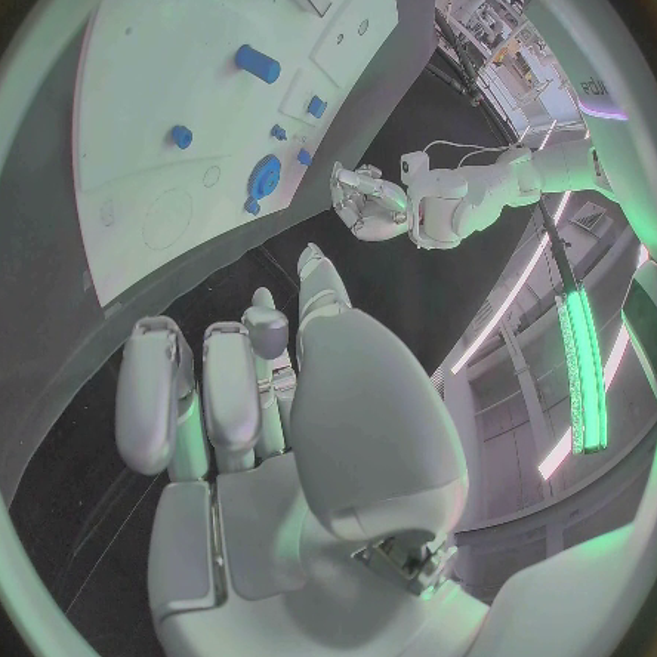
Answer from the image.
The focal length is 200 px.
Where along the depth axis is pixel <483, 369>, counting from the camera, in centimetres? Reply in plain English. -> Maybe 213.0 centimetres.
Where along the depth axis is pixel <283, 199>, counting from the camera, in centimetres? Reply in plain English. -> Maybe 37.7 centimetres.
Where along the depth axis is pixel <481, 364>, counting from the camera, in centimetres? Reply in plain English. -> Maybe 216.1 centimetres.
Where along the depth axis is pixel <474, 261>, counting from the camera, in centimetres? Reply in plain English. -> Maybe 99.7 centimetres.
